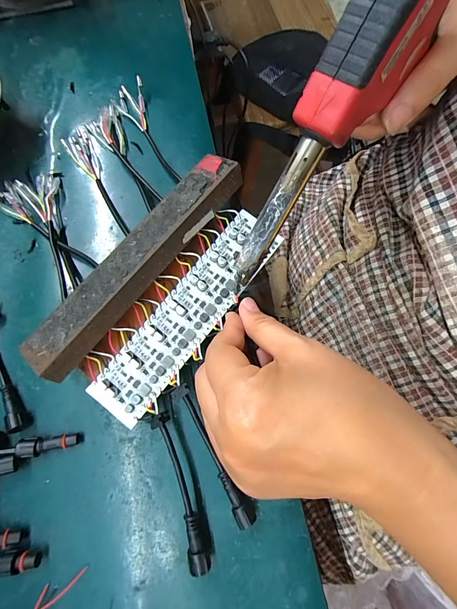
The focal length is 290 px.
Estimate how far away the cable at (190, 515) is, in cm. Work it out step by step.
Endpoints: (160, 413), (203, 575)
Real span ≈ 10.8 cm
Span in pixels = sqrt((203 - 160)^2 + (575 - 413)^2) = 168 px
Depth = focal length * real span / span in pixels = 290 * 10.8 / 168 = 18.6 cm
